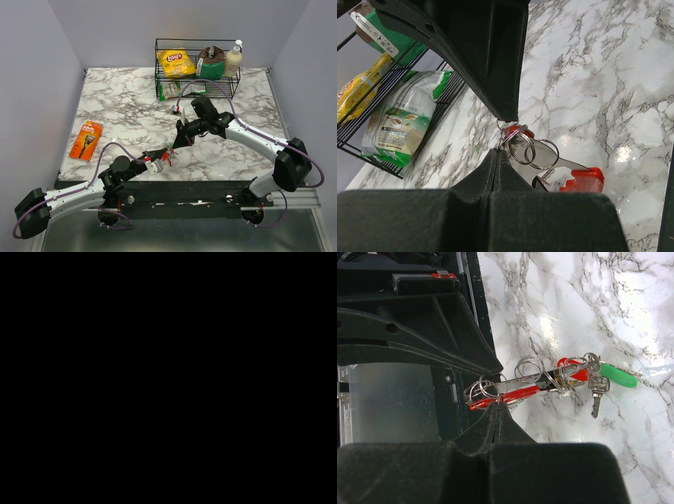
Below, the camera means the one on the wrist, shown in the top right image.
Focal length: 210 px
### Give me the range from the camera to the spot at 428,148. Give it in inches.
about 19.2 inches

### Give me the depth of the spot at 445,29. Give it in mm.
about 133 millimetres

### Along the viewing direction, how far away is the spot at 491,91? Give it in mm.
about 145 millimetres

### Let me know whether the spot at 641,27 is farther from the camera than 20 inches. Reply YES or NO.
NO

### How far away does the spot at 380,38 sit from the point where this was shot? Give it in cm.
about 40.7 centimetres

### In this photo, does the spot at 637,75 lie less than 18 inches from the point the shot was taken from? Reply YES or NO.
YES

